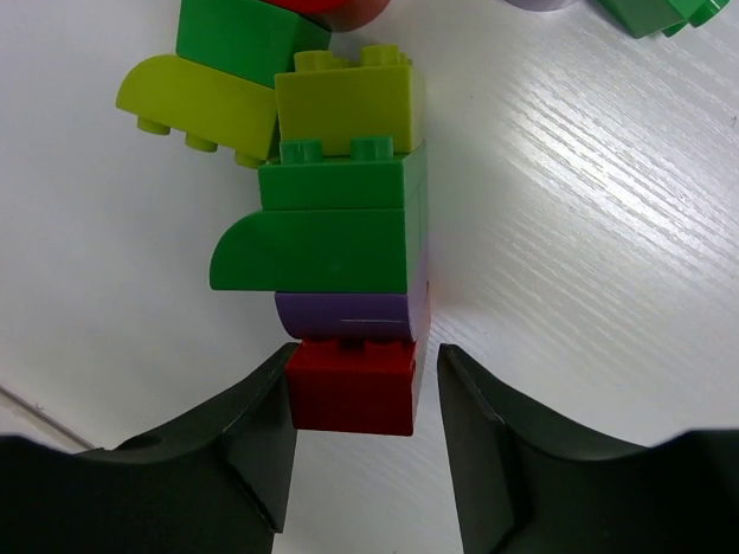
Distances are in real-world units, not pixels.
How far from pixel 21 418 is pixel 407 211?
228 millimetres

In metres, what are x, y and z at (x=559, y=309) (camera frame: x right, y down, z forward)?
(0.067, 0.011, 0.161)

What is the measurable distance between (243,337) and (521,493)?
143 millimetres

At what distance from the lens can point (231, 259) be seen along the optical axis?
0.375 ft

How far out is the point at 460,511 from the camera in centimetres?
11.6

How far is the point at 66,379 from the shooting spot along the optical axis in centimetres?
21.6

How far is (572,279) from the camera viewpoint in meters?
0.157

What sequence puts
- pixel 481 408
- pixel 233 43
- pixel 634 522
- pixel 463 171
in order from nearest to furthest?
pixel 634 522, pixel 481 408, pixel 233 43, pixel 463 171

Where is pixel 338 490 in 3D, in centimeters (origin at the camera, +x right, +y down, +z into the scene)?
(-1.4, 9.6, 20.8)

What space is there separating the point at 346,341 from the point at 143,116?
0.086 metres

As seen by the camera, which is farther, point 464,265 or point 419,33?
point 464,265

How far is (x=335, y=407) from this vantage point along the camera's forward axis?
0.119 metres

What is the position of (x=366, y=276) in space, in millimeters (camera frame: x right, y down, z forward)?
(-1, 0, 110)

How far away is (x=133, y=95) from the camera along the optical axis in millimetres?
132

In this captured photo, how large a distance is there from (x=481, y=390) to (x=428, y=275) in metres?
0.070

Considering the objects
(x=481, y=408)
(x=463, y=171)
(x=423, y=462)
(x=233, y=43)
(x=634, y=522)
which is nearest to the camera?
(x=634, y=522)

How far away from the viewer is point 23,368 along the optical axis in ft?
0.720

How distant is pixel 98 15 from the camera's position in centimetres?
15.9

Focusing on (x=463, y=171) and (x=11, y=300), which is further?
(x=11, y=300)

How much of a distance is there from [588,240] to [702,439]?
0.127m

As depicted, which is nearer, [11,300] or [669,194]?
[669,194]

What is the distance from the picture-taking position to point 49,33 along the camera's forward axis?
6.45 inches

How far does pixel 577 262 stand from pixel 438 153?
0.194 feet
